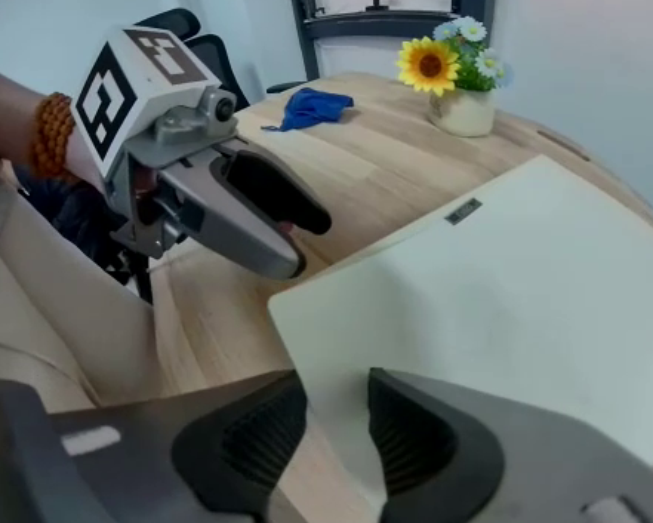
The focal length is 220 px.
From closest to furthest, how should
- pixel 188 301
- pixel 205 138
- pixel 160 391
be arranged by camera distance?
pixel 205 138
pixel 160 391
pixel 188 301

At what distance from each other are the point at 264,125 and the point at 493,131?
0.47m

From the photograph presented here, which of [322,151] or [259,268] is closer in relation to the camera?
[259,268]

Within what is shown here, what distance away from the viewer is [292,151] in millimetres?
351

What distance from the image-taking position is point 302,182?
0.19m

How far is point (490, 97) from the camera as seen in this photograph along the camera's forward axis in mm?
249

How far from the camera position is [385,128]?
1.155ft

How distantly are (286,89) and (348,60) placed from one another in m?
0.37

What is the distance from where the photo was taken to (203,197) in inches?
4.26

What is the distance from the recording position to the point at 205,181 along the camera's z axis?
4.51 inches

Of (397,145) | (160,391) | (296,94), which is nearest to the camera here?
(160,391)

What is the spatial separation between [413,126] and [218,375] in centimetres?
45.4

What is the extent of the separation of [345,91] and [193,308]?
0.60m

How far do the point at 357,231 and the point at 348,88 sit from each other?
0.52m

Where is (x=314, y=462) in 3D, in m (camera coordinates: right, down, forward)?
(-0.010, 0.144, 0.129)

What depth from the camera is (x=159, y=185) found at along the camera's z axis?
4.36 inches

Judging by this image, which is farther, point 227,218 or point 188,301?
point 188,301

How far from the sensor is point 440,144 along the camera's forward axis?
0.30m

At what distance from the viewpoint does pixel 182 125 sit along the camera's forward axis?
0.11 metres

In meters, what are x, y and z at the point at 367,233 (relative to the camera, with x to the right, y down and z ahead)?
(0.044, -0.030, 0.231)

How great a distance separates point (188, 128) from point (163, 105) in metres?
0.02

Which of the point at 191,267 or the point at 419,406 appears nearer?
the point at 419,406

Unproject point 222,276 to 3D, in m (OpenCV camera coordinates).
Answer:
(-0.113, 0.016, 0.232)
